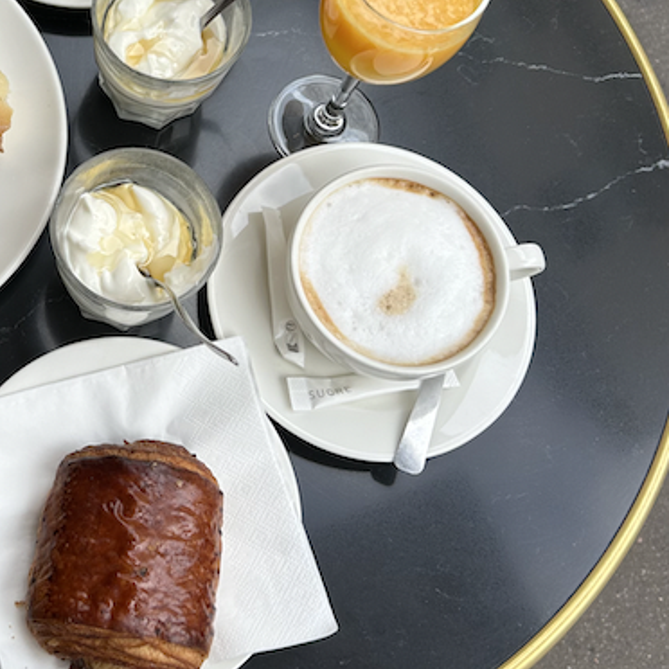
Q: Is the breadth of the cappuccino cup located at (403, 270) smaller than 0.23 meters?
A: Yes
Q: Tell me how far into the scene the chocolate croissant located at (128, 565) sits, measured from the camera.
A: 0.686 meters
